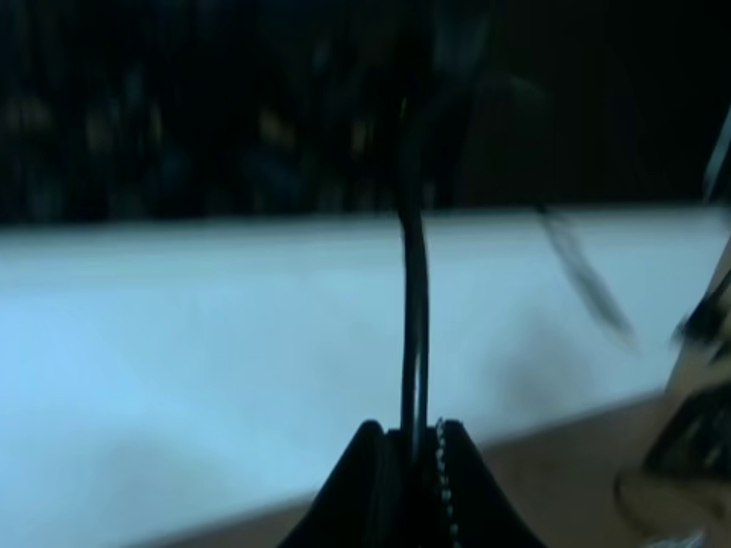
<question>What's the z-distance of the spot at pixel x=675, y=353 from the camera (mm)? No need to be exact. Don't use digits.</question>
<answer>nine hundred forty-one millimetres</answer>
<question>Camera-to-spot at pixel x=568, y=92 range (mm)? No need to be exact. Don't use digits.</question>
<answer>six hundred thirty-seven millimetres</answer>
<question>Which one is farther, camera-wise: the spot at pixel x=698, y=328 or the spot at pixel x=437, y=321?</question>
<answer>the spot at pixel x=437, y=321</answer>
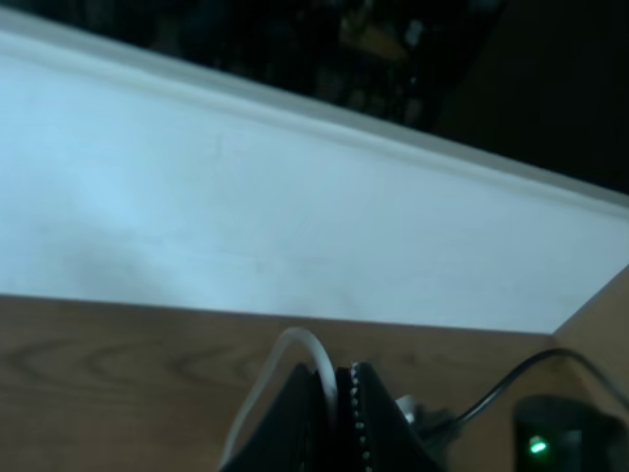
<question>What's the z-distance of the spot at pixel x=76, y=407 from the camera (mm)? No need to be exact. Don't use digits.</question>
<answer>five hundred forty millimetres</answer>
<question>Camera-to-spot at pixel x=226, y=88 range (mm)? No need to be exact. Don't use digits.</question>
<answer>four hundred ninety-two millimetres</answer>
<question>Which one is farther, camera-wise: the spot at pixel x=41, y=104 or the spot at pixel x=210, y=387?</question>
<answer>the spot at pixel x=210, y=387</answer>
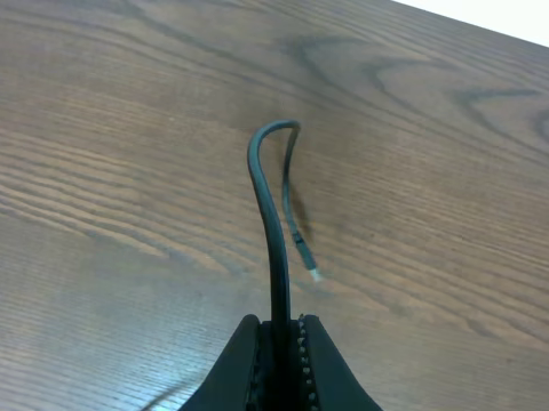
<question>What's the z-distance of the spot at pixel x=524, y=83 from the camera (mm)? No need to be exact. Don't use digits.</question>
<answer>four hundred twenty-seven millimetres</answer>
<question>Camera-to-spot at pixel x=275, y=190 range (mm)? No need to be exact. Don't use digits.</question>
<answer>three hundred seventy-six millimetres</answer>
